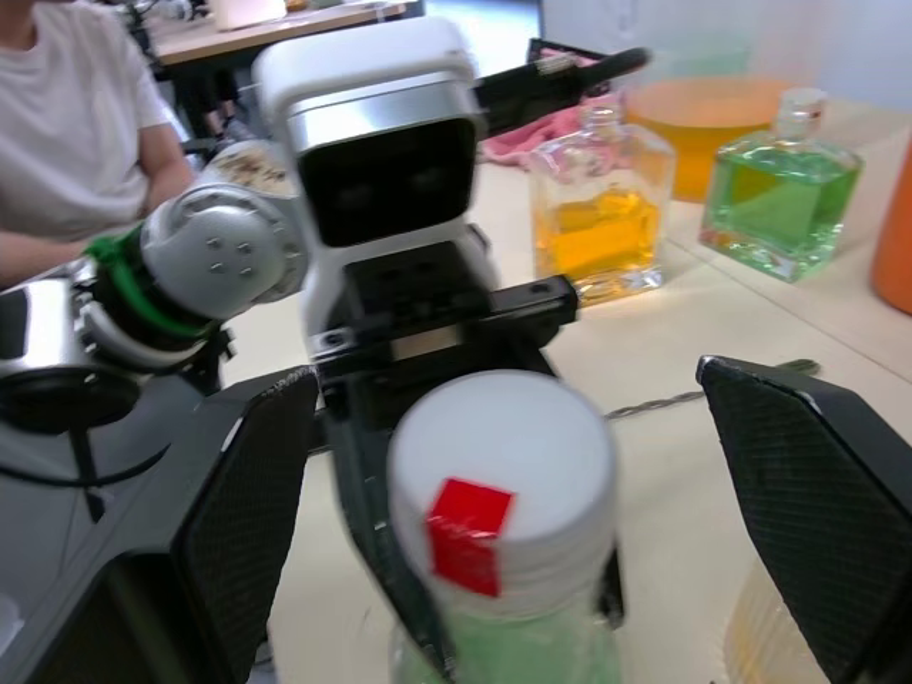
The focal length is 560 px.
the white cap @ (515, 433) breadth = 3.5 centimetres.
lens-to-bottle @ (784, 184) distance = 40.4 centimetres.
